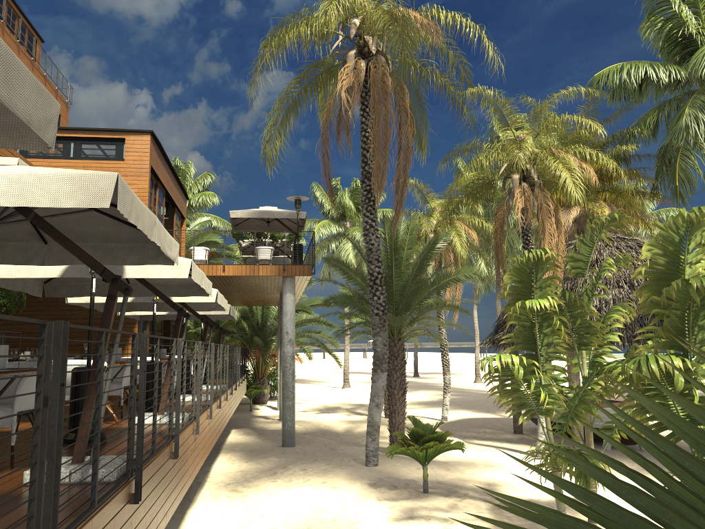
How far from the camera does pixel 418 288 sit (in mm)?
14623

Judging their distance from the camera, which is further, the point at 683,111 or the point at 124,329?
the point at 683,111

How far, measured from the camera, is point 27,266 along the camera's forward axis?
656cm

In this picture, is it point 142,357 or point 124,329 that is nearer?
point 142,357

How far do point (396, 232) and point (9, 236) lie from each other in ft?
35.8

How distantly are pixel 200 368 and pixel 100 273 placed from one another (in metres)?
3.44

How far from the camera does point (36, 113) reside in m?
2.27

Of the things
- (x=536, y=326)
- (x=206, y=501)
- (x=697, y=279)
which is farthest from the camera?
(x=206, y=501)

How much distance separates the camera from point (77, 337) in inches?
642

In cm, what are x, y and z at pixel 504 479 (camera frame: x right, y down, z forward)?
(320, 474, 1279)

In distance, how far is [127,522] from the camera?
159 inches

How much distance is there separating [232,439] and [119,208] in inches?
638

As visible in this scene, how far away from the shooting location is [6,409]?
4.67m

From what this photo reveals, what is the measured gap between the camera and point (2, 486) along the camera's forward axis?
399cm

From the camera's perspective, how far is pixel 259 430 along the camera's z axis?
20.4 meters

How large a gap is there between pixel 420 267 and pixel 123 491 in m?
12.1

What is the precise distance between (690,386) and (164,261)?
5044 millimetres

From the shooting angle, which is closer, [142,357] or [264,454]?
[142,357]

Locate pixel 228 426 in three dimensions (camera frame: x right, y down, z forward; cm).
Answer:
(-434, 608, 2142)

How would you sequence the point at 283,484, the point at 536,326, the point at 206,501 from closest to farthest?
the point at 536,326 → the point at 206,501 → the point at 283,484

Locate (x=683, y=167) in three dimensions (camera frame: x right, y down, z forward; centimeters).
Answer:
(1130, -293, 2085)

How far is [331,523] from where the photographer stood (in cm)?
928

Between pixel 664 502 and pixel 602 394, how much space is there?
8.03 m
